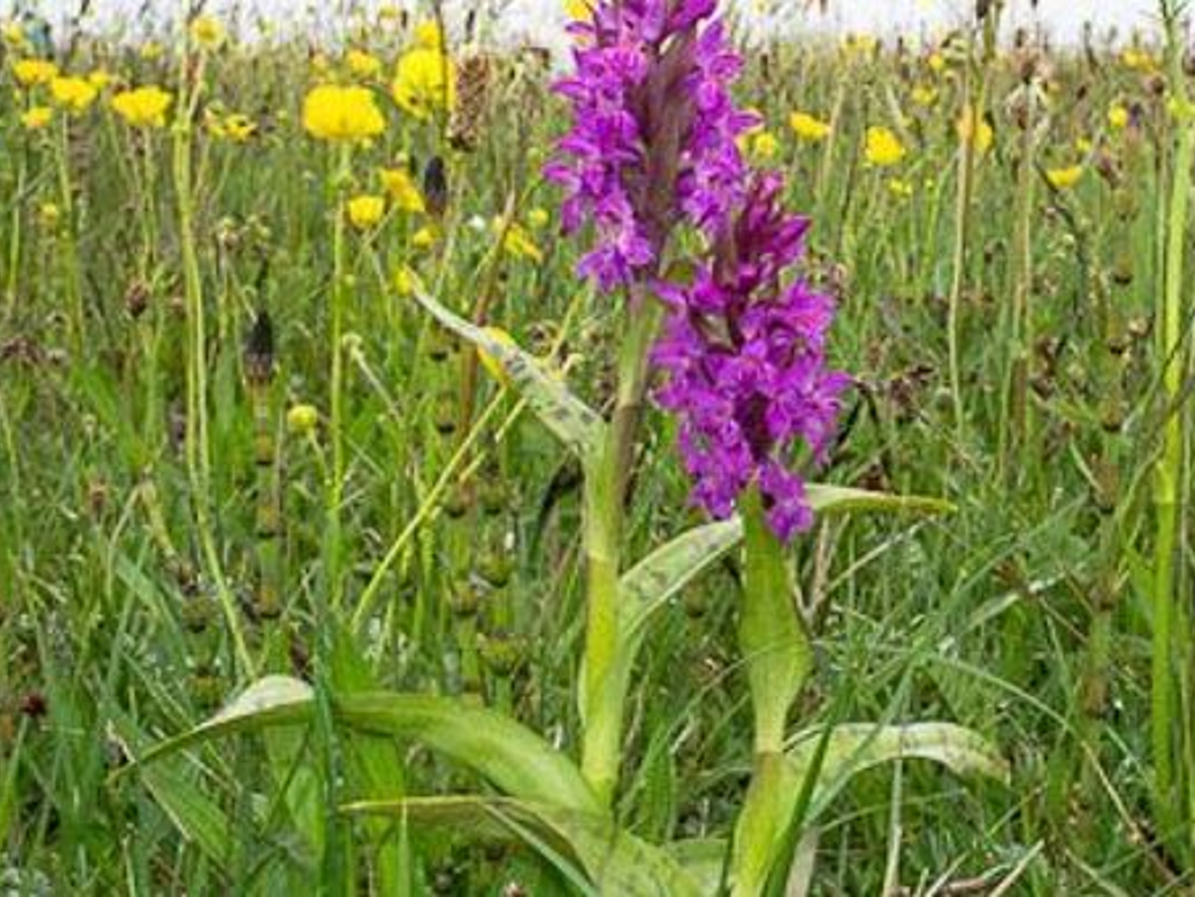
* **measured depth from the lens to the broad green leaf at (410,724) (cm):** 71.6
